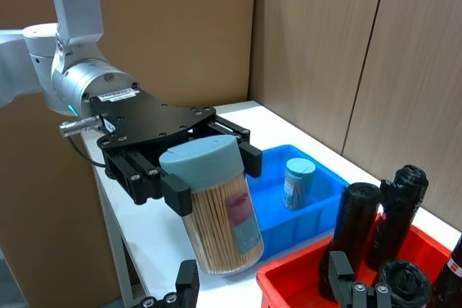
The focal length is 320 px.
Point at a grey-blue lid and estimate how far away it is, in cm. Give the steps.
Location: (207, 162)
Edge pixels: (174, 174), (238, 151)
Size in pixels = sqrt((238 - 174)^2 + (174 - 151)^2) = 68 px
Real size ≈ 4.0 cm
Distance = focal length * real size / size in pixels = 320 * 4.0 / 68 = 18.8 cm
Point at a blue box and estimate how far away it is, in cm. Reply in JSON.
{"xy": [285, 227], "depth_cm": 45.2}
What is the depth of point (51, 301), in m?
0.935
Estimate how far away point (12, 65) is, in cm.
33.9
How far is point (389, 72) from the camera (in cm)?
59.6
